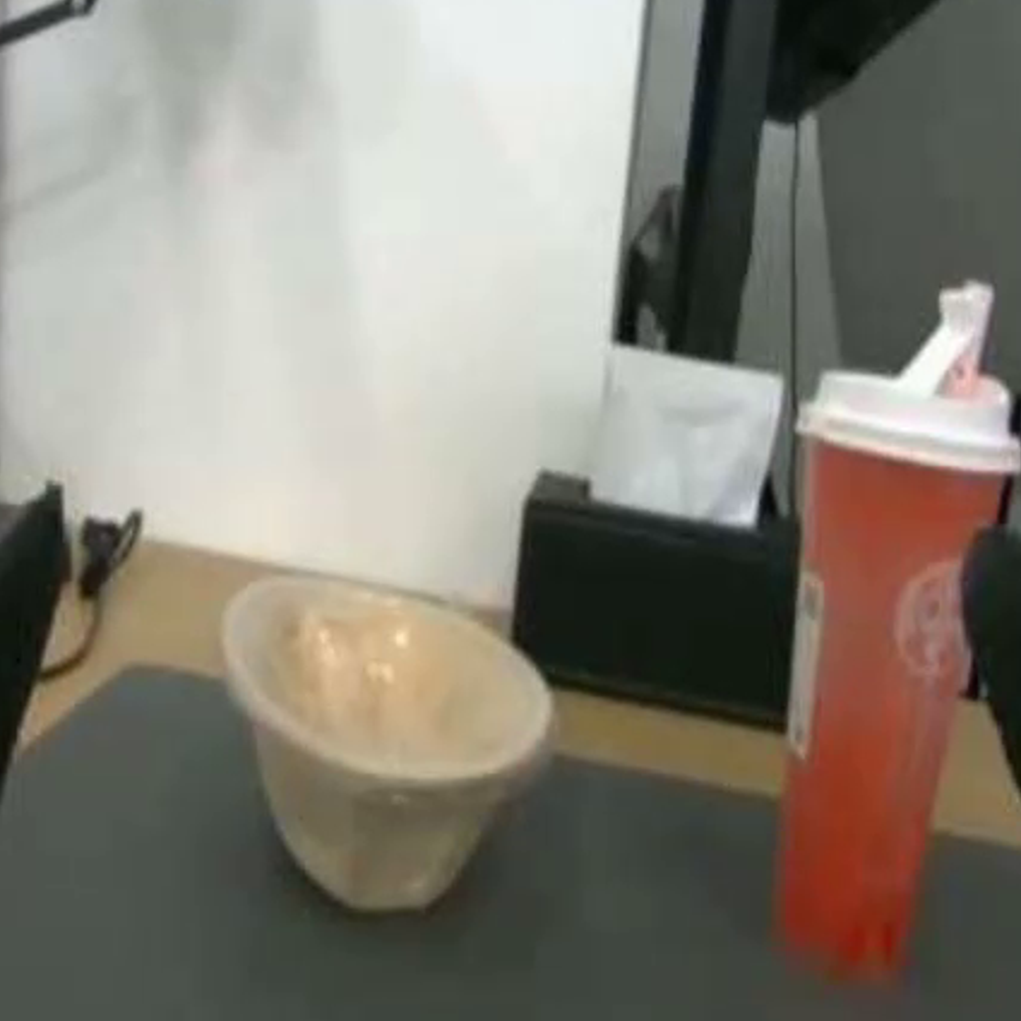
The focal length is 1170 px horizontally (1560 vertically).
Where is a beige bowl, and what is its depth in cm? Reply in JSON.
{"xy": [392, 793], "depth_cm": 44.4}
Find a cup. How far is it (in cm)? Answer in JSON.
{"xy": [904, 462], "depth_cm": 45.1}
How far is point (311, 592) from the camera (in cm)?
61.4
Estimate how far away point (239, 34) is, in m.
0.945
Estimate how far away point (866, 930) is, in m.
0.488
